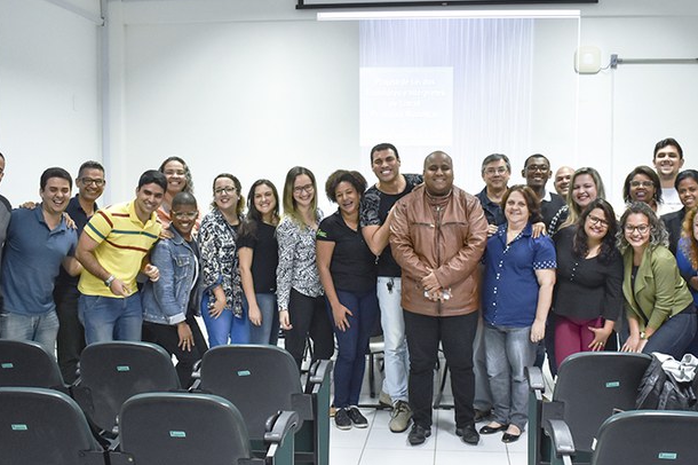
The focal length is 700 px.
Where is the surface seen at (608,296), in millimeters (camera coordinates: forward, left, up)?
(3694, -1368, -335)

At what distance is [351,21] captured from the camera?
6.89 m

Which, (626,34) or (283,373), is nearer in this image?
(283,373)

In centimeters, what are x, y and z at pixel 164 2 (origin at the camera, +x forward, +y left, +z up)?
(706, 188, 234)

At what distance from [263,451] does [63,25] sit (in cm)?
522

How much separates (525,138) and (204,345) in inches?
158

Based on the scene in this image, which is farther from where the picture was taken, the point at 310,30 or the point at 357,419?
the point at 310,30

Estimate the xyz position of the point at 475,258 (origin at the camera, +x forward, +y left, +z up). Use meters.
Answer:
(3.73, -0.68, -0.14)

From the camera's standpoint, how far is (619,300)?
3671 millimetres

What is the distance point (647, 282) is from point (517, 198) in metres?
0.78

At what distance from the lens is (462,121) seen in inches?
267

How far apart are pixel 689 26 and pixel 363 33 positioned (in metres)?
3.08

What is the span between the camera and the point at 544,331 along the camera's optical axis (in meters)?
3.81

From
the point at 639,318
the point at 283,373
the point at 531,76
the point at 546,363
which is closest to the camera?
the point at 283,373

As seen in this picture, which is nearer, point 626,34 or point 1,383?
point 1,383

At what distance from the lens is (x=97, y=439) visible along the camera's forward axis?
2.71 meters

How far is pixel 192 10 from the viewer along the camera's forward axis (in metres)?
7.05

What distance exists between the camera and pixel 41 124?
6.04 meters

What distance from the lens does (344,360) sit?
412 centimetres

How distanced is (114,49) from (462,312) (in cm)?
507

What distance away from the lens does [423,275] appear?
3717mm

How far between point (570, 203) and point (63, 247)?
115 inches

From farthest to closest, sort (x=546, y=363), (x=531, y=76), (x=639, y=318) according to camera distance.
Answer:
(x=531, y=76)
(x=546, y=363)
(x=639, y=318)
